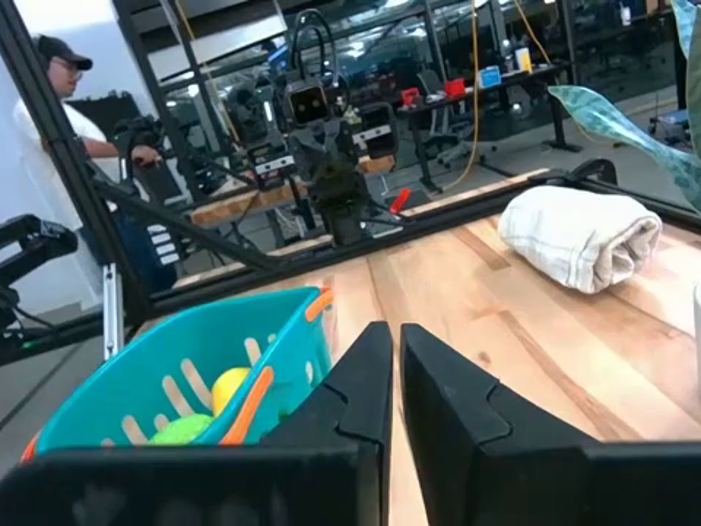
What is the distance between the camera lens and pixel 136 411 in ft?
1.328

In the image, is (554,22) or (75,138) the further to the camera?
(554,22)

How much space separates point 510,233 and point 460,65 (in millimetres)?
4453

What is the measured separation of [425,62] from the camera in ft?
14.921

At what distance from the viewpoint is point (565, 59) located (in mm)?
4494

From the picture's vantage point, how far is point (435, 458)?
0.265 feet

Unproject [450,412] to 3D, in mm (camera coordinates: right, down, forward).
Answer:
(15, 23, 72)

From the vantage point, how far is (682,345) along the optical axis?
35.8cm

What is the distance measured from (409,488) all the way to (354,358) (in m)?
0.268

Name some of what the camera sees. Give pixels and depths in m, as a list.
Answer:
- table (466,329): 0.474 m

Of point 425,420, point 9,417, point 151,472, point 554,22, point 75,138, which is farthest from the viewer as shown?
point 554,22

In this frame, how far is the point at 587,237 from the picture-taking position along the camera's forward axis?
0.440m

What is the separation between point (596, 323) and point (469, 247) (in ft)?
0.886

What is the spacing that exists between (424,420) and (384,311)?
47.7 centimetres

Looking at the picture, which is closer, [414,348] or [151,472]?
[151,472]

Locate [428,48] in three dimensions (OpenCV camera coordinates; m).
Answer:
(0.750, -2.042, 4.507)

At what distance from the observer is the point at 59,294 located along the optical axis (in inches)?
143.63

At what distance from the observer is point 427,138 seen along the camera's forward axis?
4686 millimetres
